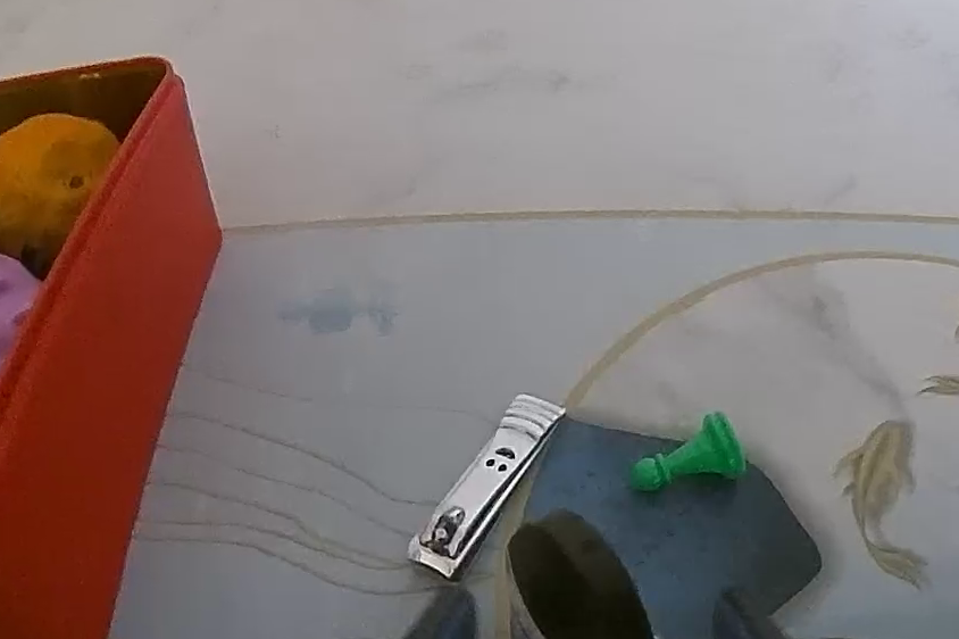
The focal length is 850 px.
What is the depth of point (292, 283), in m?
0.24
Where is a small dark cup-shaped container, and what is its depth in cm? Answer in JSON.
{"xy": [588, 622], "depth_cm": 13.1}
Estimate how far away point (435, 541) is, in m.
0.18
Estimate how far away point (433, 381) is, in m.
0.22
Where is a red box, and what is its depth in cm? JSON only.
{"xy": [71, 373], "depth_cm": 15.7}
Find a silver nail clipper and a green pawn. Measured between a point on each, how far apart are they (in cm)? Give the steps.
Silver nail clipper: at (486, 487), depth ≈ 19.4 cm
Green pawn: at (689, 453), depth ≈ 20.0 cm
Difference in the image plane ≈ 4.8 cm
Depth difference = 20.0 − 19.4 = 0.6 cm
Distance = √(difference in the image plane² + depth difference²) = √(4.8² + 0.6²) = 4.8 cm
